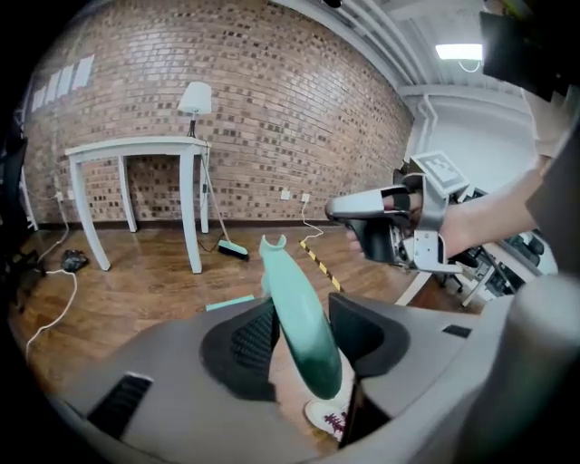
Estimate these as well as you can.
Q1. What depth does the camera see the brick wall at column 273, row 119 at? Answer in mm.
A1. approx. 949 mm

Q2. What depth does the camera see point column 333, row 274 at? Answer in mm.
A2. approx. 983 mm

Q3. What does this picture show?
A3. It shows a wide-angle view of a gripper holding a teal object in a room with a brick wall and a wooden floor.

Q4. Roughly how far is point column 265, row 214 from the brick wall at column 273, row 119 in the actual scene? Answer in mm.
A4. approx. 873 mm

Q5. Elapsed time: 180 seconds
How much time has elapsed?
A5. 180 seconds have elapsed.

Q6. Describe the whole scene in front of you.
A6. A gripper is holding a teal, elongated object above a wooden floor. Behind it are a brick wall, a white table, a lamp with a white shade and a broom. On the right, a person's arm reaches in with a device on the hand, near some cluttered equipment.

